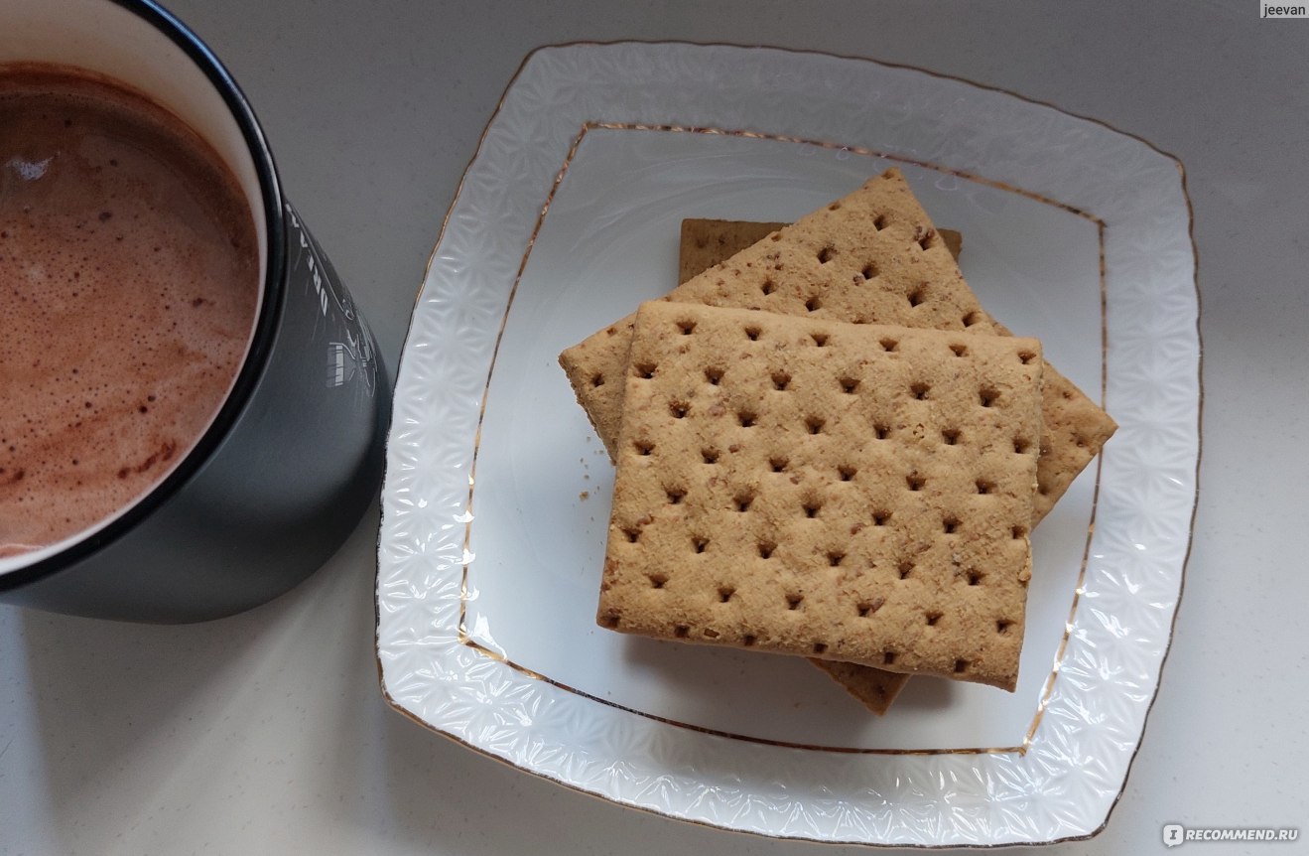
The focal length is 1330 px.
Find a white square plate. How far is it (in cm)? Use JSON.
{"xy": [554, 482], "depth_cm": 28.2}
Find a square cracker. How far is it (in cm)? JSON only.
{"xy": [853, 287], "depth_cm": 27.2}
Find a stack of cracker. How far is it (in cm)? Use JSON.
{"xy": [832, 452], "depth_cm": 25.4}
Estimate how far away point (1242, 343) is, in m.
0.298
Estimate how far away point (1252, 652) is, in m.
0.283
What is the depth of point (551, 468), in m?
0.283
